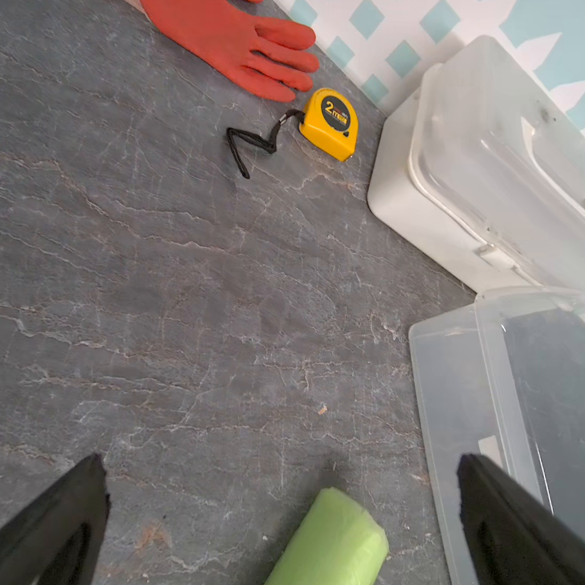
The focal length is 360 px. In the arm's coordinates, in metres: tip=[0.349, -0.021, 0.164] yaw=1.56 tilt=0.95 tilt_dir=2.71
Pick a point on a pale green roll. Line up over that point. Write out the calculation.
Pale green roll: at (324, 572)
Where the gripper would land: (154, 448)
Error right in the image ≈ 0.101 m
Error up in the image ≈ -0.065 m
Image right, in the arm's axes = (cos(yaw), sin(yaw)) = (cos(1.56), sin(1.56)) = (0.011, 1.000)
Image up, in the arm's axes = (-sin(yaw), cos(yaw)) = (-1.000, 0.011)
Move = error right × image right + error up × image up = 0.101 × (0.011, 1.000) + (-0.065) × (-1.000, 0.011) = (0.066, 0.100) m
Target = tip + move = (0.349, -0.021) + (0.066, 0.100) = (0.415, 0.079) m
Length of the move = √(0.066² + 0.100²) = 0.120 m
Lined up to begin with (within 0.02 m)? 0.120 ≥ 0.02, so no
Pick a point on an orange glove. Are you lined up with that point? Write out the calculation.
Orange glove: at (189, 10)
Where the gripper would land: (154, 448)
Error right in the image ≈ -0.015 m, after correcting for the viewing angle (in raw pixels, the point is right of the landing spot)
Error up in the image ≈ 0.327 m
Image right, in the arm's axes = (cos(yaw), sin(yaw)) = (cos(1.56), sin(1.56)) = (0.011, 1.000)
Image up, in the arm's axes = (-sin(yaw), cos(yaw)) = (-1.000, 0.011)
Move = error right × image right + error up × image up = -0.015 × (0.011, 1.000) + 0.327 × (-1.000, 0.011) = (-0.327, -0.011) m
Target = tip + move = (0.349, -0.021) + (-0.327, -0.011) = (0.022, -0.032) m
Length of the move = √((-0.327)² + (-0.011)²) = 0.327 m
Lined up (within 0.02 m)? 0.327 ≥ 0.02, so no
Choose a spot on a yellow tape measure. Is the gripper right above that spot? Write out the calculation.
Yellow tape measure: at (328, 121)
Where the gripper would land: (154, 448)
Error right in the image ≈ 0.123 m
Error up in the image ≈ 0.267 m
Image right, in the arm's axes = (cos(yaw), sin(yaw)) = (cos(1.56), sin(1.56)) = (0.011, 1.000)
Image up, in the arm's axes = (-sin(yaw), cos(yaw)) = (-1.000, 0.011)
Move = error right × image right + error up × image up = 0.123 × (0.011, 1.000) + 0.267 × (-1.000, 0.011) = (-0.266, 0.126) m
Target = tip + move = (0.349, -0.021) + (-0.266, 0.126) = (0.083, 0.105) m
Length of the move = √((-0.266)² + 0.126²) = 0.294 m
Lined up (within 0.02 m)? 0.294 ≥ 0.02, so no
